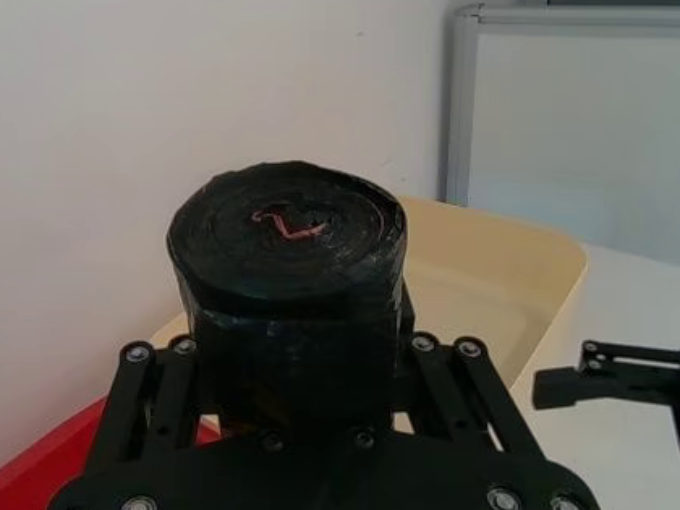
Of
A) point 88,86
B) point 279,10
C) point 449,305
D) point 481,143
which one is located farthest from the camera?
point 481,143

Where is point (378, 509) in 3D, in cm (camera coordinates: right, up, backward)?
(0.6, -4.3, -11.1)

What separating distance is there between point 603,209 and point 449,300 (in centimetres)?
39.3

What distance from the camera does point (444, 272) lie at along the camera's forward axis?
72.1 centimetres

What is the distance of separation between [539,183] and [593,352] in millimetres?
705

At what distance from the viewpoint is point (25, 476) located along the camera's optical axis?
1.318ft

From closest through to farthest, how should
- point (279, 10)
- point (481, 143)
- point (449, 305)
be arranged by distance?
point (279, 10), point (449, 305), point (481, 143)

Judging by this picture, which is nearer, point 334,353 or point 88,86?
point 334,353

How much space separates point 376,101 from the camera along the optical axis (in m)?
0.79

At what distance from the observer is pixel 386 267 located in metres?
0.13

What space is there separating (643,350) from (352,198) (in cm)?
21.1

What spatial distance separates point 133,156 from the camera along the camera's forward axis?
0.48 m

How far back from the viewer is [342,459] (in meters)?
0.12

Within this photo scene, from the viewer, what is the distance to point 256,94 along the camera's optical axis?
59.1cm

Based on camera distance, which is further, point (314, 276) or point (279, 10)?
point (279, 10)

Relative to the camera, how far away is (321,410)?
0.13m

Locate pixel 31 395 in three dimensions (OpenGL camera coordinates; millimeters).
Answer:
(-229, -105, -459)

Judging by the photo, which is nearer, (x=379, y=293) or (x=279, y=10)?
(x=379, y=293)

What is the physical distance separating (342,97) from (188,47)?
0.828 feet

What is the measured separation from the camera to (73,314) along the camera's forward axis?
0.47m

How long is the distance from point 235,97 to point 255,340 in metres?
0.48

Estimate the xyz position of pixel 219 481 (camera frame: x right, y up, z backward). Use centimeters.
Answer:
(-2.2, -4.1, -11.4)

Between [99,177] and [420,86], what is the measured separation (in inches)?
21.49
